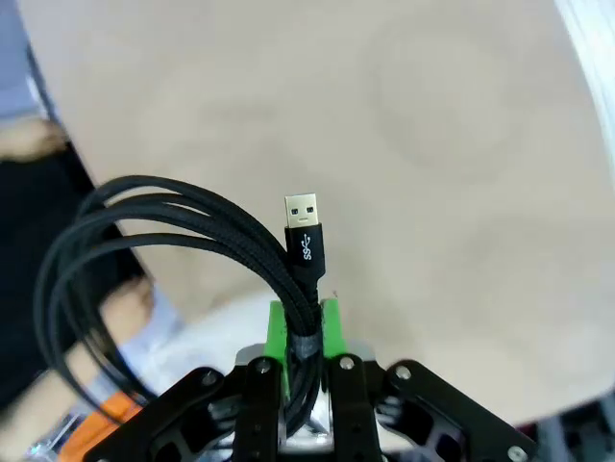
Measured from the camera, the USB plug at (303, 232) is 13.3 centimetres away.
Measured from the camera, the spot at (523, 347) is 36.6 centimetres away.
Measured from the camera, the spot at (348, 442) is 7.5 centimetres away.
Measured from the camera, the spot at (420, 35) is 26.2 centimetres away.
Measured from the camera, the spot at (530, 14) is 22.2 centimetres away.
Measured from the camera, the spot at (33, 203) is 43.4 centimetres away.
